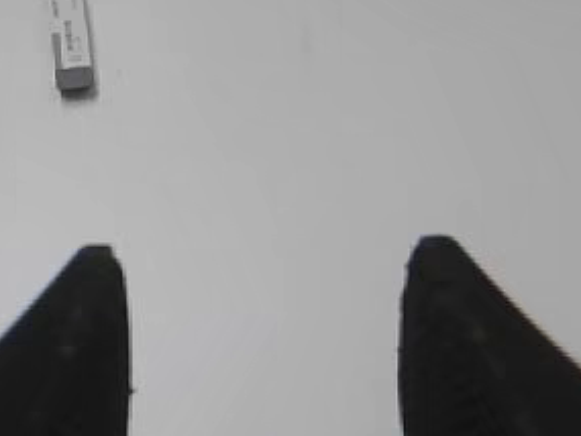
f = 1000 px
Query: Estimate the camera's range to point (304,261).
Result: Approx. 14.7 in.
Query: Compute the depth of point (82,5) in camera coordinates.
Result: Approx. 16.5 in.
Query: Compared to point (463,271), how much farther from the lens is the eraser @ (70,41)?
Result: Approx. 11.7 in.
